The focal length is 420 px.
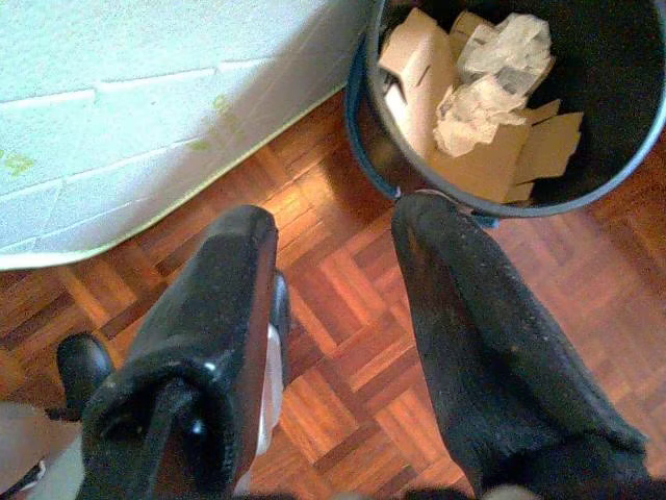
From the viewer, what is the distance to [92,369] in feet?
1.96

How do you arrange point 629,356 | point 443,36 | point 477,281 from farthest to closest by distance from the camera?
point 629,356, point 443,36, point 477,281

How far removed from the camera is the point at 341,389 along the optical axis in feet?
2.17

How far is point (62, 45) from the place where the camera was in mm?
214

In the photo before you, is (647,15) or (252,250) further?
(647,15)

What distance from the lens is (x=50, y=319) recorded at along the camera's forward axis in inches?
24.05

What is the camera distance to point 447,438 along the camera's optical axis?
0.07 metres

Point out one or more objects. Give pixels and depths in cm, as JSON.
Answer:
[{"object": "black waste bin", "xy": [366, 146], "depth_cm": 45.7}]

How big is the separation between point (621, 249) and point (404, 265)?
78.9 cm

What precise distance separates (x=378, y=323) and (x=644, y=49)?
1.542 feet

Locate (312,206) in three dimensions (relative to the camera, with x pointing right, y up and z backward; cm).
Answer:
(-2.6, 5.8, -64.8)

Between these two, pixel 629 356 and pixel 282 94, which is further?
pixel 629 356

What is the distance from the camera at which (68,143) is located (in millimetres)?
295

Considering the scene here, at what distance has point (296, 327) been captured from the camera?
0.65m

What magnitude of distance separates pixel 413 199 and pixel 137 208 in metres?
0.51

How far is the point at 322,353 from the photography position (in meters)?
0.66

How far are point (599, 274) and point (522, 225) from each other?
0.17m

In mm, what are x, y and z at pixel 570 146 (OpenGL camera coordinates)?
(264, 107, -451)
